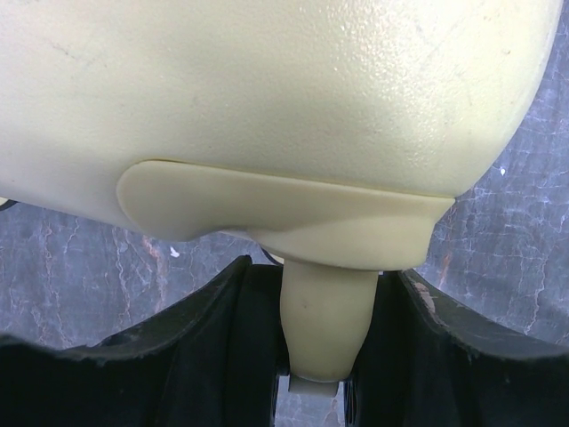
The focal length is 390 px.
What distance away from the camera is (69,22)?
9.3 centimetres

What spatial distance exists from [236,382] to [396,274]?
57 mm

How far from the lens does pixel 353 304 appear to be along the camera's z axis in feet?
0.35

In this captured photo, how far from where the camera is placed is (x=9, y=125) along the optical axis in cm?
10.6

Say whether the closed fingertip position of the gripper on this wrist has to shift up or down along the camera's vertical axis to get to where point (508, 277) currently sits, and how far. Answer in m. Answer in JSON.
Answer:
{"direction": "down", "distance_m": 0.035}

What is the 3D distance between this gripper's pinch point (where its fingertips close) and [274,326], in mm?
41

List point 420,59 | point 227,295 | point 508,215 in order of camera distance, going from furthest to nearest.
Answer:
point 508,215 → point 227,295 → point 420,59

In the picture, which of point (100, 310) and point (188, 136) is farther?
point (100, 310)

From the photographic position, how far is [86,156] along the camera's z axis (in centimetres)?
10.7

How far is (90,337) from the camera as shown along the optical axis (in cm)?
38.4

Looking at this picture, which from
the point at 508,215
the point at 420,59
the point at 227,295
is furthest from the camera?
the point at 508,215

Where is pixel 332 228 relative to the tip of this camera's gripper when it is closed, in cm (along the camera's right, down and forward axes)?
(0.0, -1.5, -5.0)

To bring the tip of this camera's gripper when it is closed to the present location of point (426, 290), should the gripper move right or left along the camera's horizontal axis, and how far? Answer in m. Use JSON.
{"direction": "right", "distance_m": 0.026}

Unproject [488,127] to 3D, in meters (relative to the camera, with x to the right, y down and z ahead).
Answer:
(0.053, -0.022, 0.095)

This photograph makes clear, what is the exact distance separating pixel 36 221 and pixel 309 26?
0.37 meters

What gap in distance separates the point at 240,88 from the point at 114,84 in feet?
0.10

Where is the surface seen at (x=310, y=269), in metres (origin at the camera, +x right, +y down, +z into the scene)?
(0.007, 0.015, 0.107)

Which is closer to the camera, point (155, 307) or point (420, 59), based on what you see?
point (420, 59)

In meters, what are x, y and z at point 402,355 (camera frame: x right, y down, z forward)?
(0.034, 0.041, 0.107)

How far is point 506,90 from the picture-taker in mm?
92

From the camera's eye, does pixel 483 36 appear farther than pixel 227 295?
No

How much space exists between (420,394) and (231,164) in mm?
74

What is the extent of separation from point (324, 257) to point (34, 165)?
8.4cm

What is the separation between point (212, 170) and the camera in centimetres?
10.0

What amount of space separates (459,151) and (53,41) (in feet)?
0.33

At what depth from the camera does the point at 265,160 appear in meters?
0.10

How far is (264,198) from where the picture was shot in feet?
0.33
